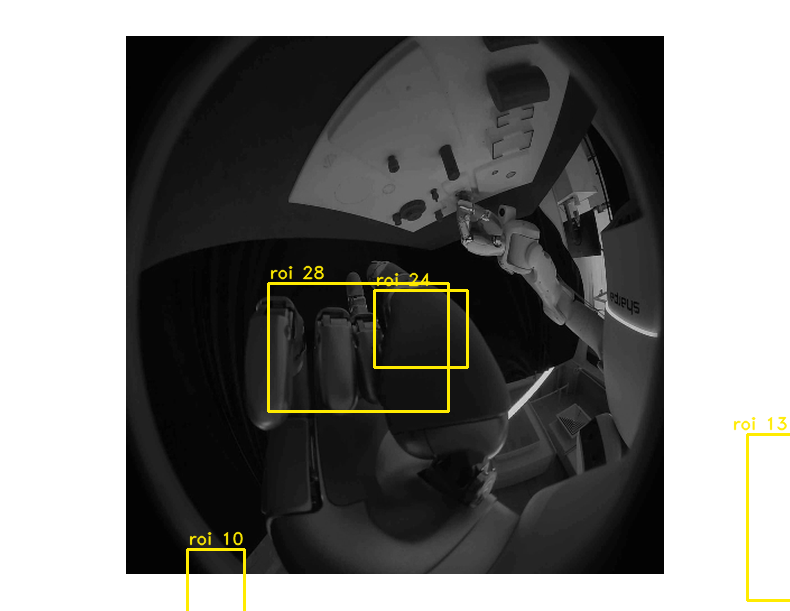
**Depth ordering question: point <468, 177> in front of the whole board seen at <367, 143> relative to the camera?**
Nope.

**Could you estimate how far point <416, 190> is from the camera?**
25.5 centimetres.

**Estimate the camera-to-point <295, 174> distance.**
14.4 centimetres.

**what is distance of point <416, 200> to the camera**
29.1 centimetres.

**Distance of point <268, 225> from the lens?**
20.3 centimetres.

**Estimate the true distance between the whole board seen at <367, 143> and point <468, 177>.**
21.1 centimetres.

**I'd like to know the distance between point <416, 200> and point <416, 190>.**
3.7 centimetres.

